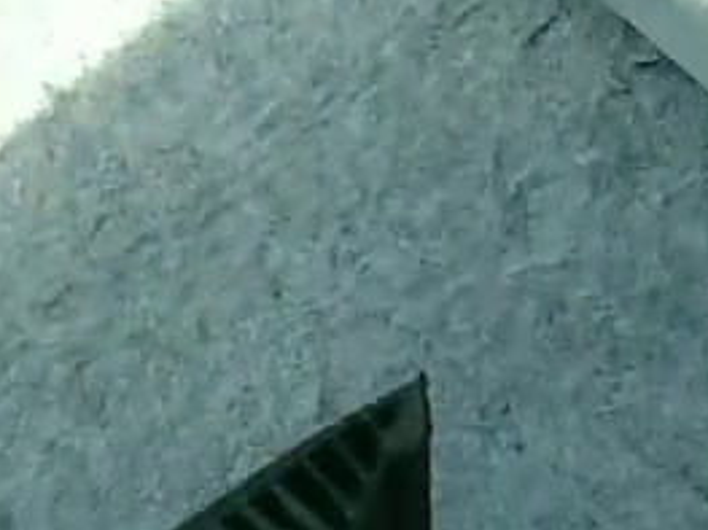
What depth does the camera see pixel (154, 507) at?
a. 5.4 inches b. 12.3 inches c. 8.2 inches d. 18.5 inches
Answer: b
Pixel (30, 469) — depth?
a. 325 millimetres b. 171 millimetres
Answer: a
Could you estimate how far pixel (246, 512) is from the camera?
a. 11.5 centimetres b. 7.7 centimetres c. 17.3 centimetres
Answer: a
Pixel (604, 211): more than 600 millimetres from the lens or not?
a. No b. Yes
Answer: a
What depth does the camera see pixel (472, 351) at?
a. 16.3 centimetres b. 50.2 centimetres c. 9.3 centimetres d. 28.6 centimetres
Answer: d
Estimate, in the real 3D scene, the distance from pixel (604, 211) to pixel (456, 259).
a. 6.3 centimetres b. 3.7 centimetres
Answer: b
